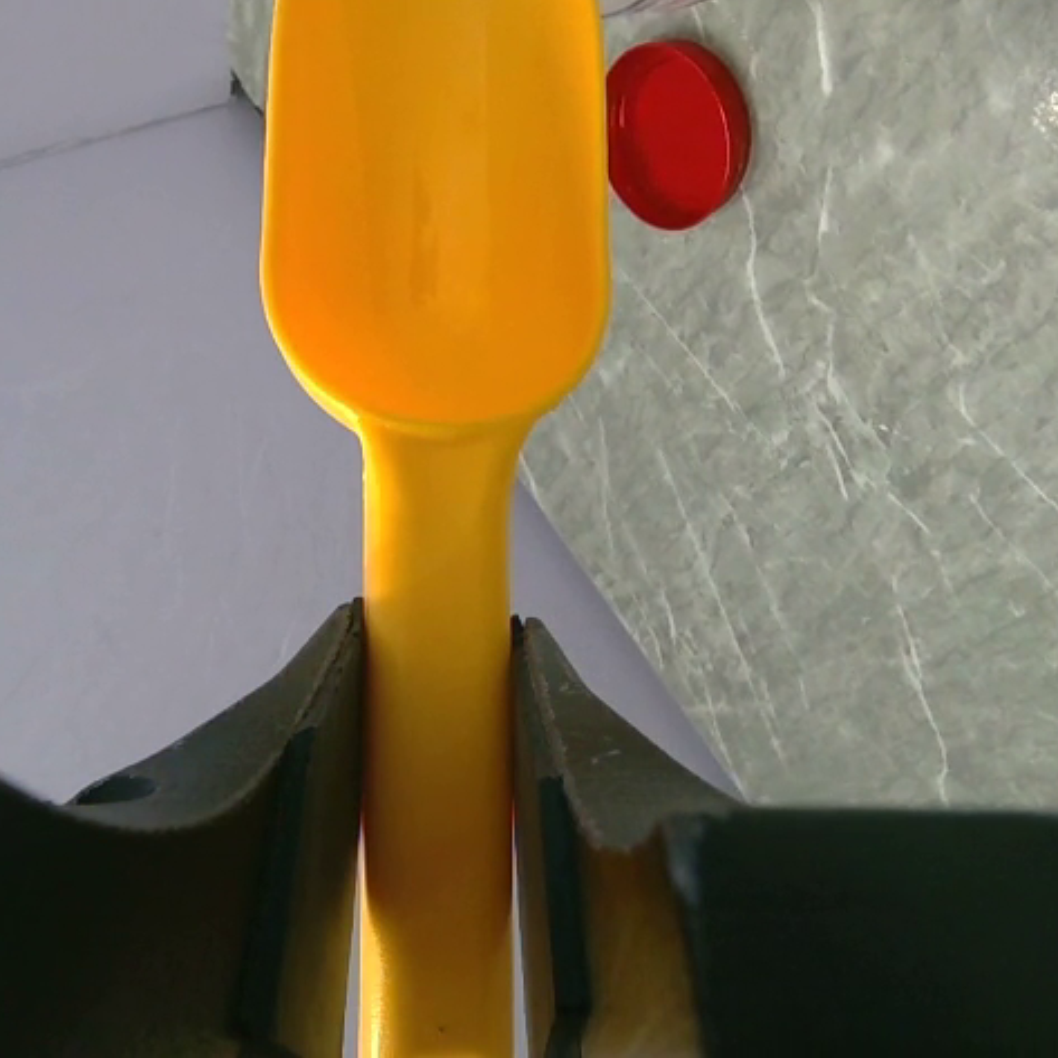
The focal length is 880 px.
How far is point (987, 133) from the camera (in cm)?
24.0
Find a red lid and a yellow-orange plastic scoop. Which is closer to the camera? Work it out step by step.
Red lid: pixel (678, 124), depth ≈ 31.6 cm
Yellow-orange plastic scoop: pixel (435, 175), depth ≈ 12.4 cm
Depths: 12.4 < 31.6
Answer: yellow-orange plastic scoop
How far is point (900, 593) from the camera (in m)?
0.348
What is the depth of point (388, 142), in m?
0.125
